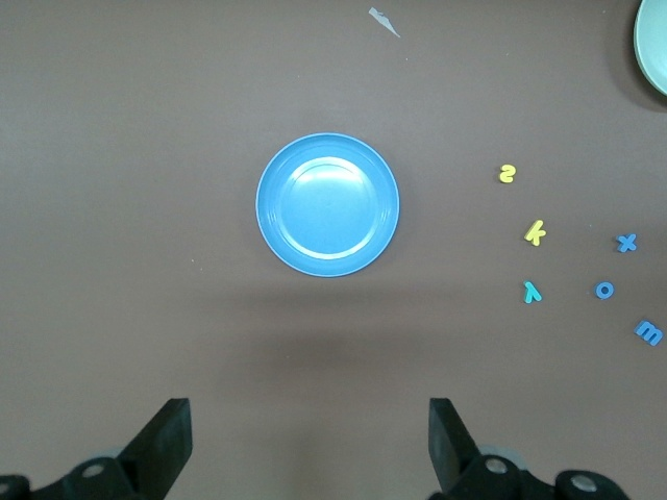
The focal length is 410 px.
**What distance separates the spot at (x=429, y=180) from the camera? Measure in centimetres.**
57.2 centimeters.

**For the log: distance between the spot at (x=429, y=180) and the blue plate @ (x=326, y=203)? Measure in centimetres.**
15.0 centimeters.

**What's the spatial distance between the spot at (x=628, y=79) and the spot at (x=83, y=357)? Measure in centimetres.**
88.8 centimeters.

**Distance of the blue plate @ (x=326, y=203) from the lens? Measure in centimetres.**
57.1 centimeters.

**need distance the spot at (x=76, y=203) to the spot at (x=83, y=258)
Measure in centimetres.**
8.2 centimeters.

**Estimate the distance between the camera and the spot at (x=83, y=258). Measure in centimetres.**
59.5 centimeters.

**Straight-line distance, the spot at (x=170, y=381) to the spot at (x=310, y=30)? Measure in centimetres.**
55.3 centimeters.

